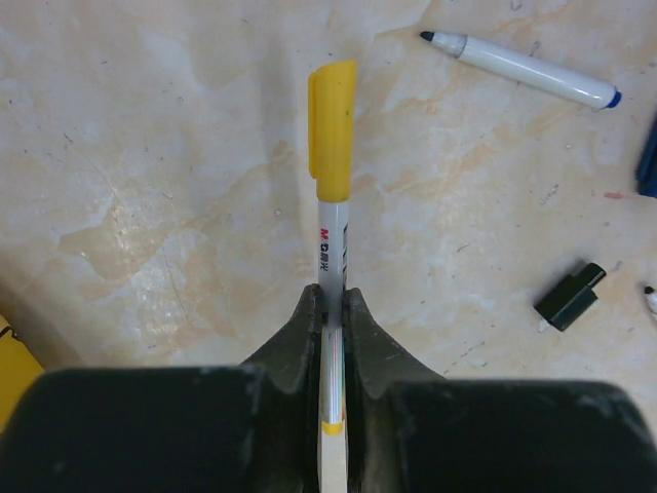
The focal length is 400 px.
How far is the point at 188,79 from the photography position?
151 mm

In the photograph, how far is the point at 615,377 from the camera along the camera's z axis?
0.210m

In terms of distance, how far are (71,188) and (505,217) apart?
18.2cm

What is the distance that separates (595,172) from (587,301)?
59 millimetres

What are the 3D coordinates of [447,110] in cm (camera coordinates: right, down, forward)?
(4.7, -5.6, 16.4)

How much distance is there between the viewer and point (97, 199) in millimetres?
159

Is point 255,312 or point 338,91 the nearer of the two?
point 338,91

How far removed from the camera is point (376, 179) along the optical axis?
16.8 centimetres

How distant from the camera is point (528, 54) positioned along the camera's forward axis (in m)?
0.162

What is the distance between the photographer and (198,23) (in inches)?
5.76

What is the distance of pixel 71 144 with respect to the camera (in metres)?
0.152

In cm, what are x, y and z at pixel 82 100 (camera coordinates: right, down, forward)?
(-9.4, -5.5, 14.9)

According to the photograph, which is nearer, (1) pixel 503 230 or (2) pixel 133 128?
(2) pixel 133 128

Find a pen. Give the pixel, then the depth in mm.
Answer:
(331,247), 134 mm

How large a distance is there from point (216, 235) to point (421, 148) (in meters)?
0.093

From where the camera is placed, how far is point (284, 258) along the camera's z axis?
173 millimetres

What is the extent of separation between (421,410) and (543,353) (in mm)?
200

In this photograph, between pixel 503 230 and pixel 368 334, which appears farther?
pixel 503 230
